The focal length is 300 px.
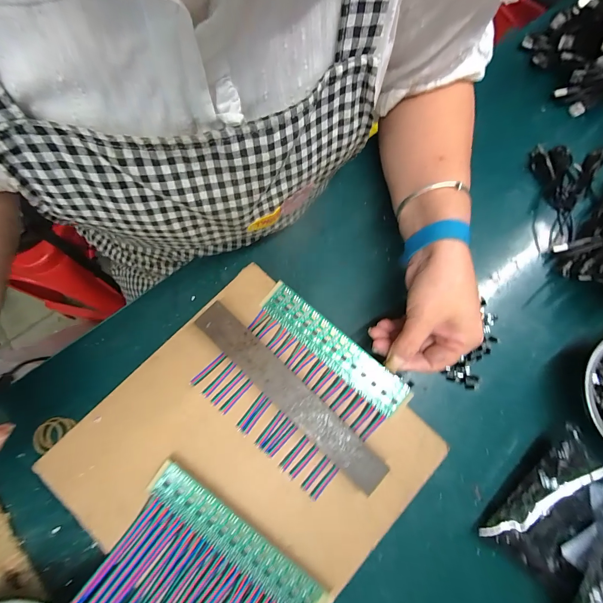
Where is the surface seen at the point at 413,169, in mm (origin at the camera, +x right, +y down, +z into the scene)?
(109, -127, 299)

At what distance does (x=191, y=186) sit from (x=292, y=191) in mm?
86

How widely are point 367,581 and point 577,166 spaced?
1.725 ft

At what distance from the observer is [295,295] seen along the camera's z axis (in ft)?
0.947

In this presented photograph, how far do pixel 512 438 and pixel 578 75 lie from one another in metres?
0.443

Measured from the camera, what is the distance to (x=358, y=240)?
355mm

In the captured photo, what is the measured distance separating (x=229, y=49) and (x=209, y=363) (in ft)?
0.750

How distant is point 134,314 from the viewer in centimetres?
31.8

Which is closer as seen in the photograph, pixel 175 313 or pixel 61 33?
pixel 61 33

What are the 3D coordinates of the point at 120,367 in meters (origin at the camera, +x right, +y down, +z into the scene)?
(-0.188, 0.070, 0.301)

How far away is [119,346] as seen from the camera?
30.7 cm

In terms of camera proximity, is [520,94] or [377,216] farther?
[520,94]

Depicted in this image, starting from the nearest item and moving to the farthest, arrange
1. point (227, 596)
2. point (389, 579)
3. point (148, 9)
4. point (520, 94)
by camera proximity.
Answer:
point (148, 9)
point (227, 596)
point (389, 579)
point (520, 94)

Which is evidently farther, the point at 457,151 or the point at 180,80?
the point at 457,151

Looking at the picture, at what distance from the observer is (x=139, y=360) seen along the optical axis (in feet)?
0.987

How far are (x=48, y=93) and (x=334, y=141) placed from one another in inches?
7.26

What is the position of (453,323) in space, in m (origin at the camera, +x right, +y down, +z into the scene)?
(0.126, 0.019, 0.248)

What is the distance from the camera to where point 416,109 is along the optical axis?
0.311 meters

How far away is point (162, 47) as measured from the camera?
0.536ft

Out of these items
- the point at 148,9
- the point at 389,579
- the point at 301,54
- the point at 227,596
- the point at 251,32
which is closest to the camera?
the point at 148,9

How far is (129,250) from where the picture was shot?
380mm

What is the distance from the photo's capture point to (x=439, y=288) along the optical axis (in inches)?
9.60

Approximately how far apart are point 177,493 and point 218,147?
0.269m
